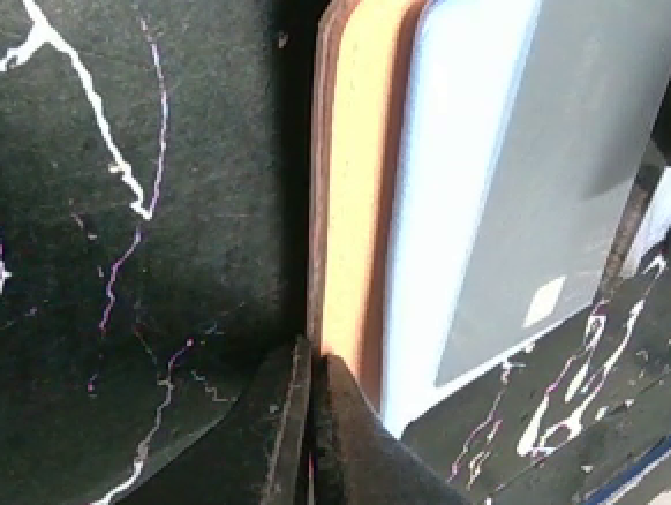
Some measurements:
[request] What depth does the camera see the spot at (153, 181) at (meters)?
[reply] 0.107 meters
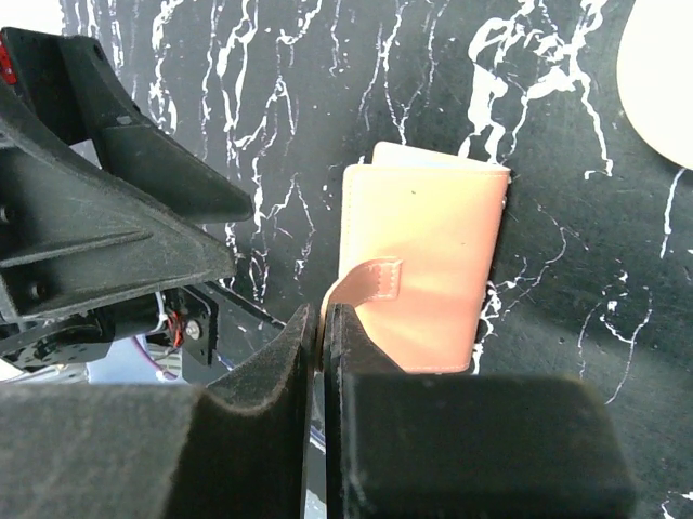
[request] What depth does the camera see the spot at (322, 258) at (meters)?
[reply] 0.294 meters
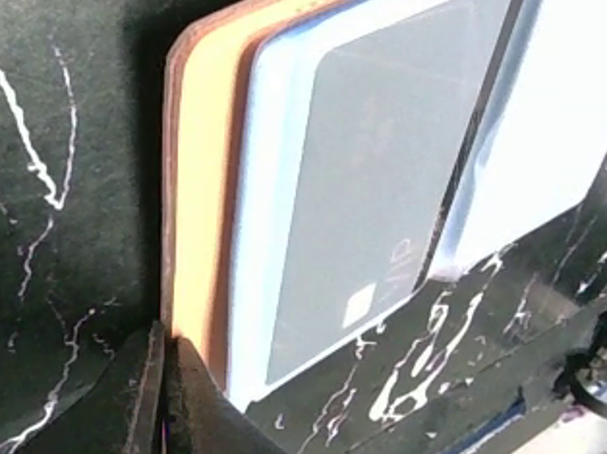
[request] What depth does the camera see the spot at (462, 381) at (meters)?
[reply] 0.317 meters
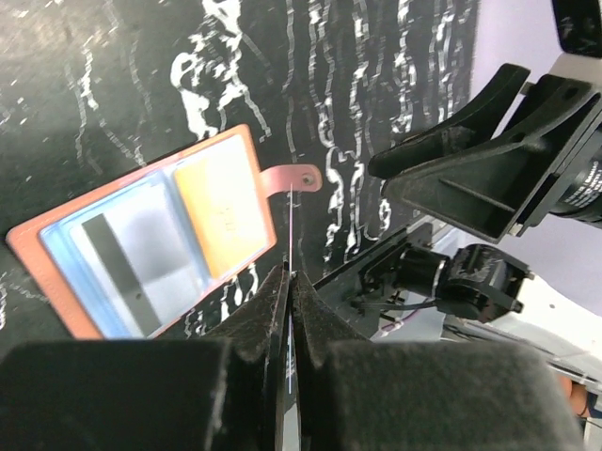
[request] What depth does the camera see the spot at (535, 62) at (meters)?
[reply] 0.566 meters
